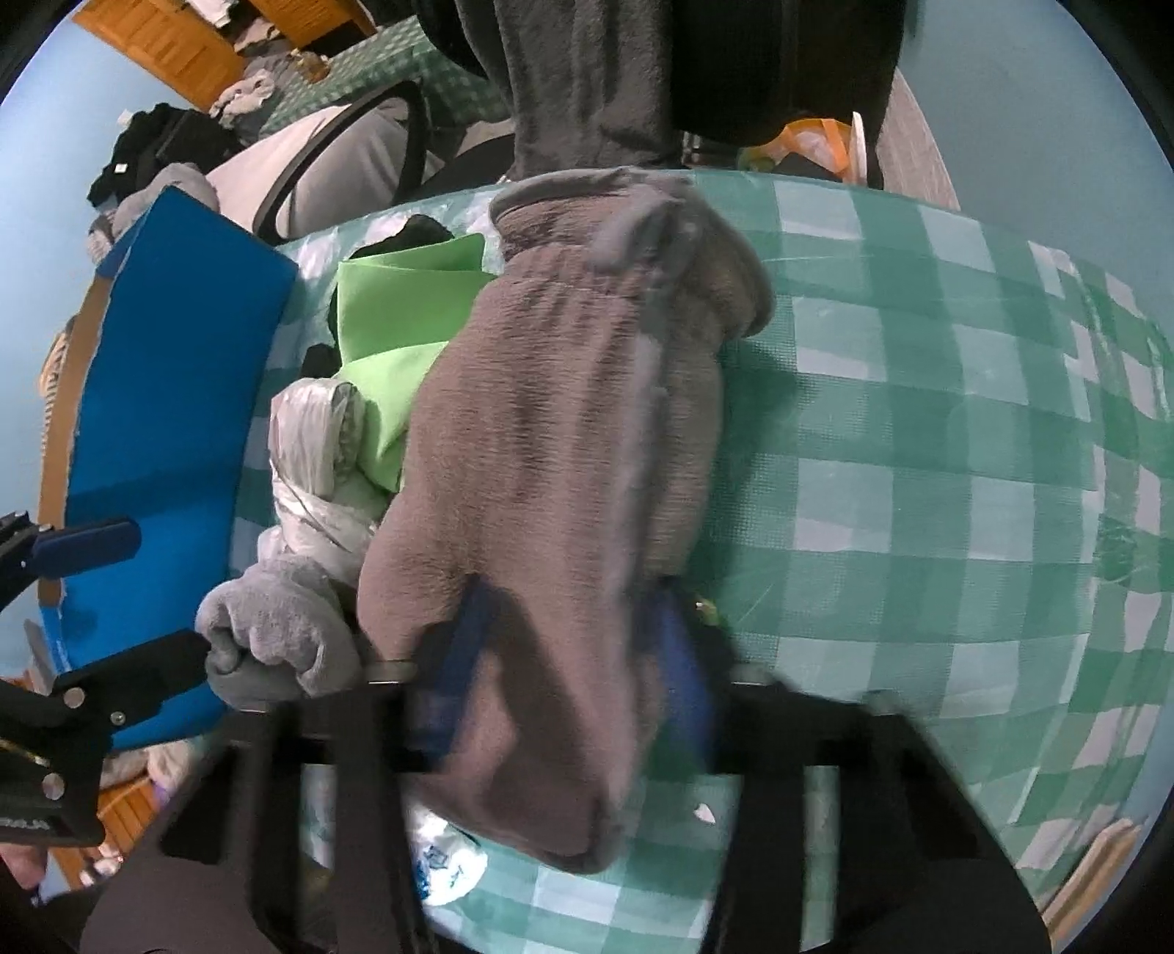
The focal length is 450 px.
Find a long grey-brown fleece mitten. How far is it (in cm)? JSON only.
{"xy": [569, 419], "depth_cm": 10.2}
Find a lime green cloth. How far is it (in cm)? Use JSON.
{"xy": [401, 303], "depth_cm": 15.2}
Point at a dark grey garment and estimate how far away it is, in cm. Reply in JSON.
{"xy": [593, 91], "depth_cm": 33.6}
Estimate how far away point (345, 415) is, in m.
0.14
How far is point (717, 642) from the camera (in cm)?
8.1
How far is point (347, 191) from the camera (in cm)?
81.6
